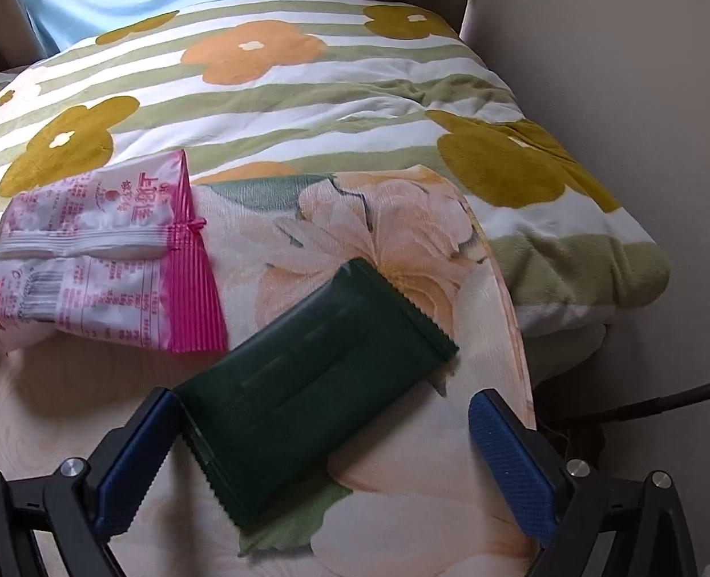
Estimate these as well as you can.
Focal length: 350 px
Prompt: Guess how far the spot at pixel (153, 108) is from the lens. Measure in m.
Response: 0.449 m

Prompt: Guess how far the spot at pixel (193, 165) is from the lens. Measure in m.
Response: 0.393 m

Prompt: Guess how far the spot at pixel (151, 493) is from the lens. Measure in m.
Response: 0.088 m

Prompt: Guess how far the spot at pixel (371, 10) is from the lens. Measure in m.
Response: 0.670 m

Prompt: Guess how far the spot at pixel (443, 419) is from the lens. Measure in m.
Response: 0.112 m

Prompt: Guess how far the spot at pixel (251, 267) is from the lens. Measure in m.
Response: 0.131 m

